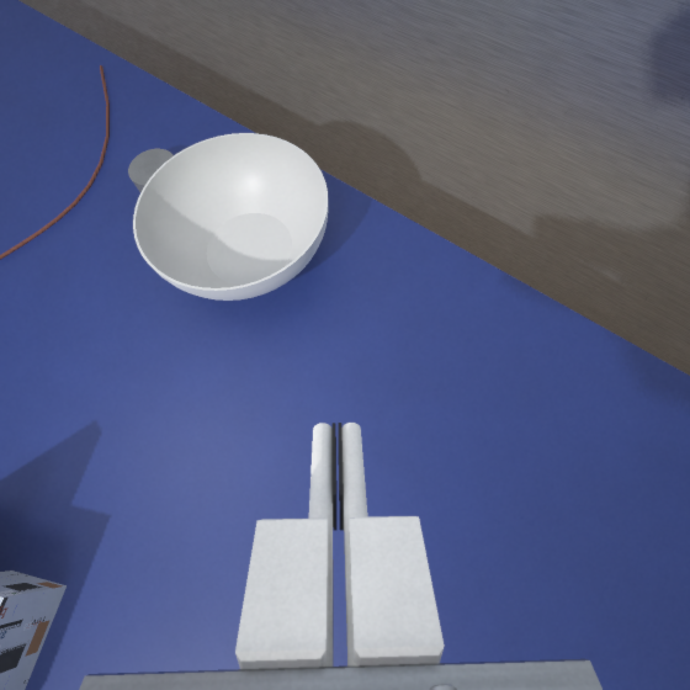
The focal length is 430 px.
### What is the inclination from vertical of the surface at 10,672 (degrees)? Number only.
0

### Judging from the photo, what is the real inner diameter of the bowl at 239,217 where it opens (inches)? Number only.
5.8

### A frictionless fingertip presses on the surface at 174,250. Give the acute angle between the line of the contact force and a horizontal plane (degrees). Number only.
41

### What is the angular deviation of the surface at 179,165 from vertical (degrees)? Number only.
8

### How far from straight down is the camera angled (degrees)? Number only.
23

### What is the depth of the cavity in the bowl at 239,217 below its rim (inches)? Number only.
2.2

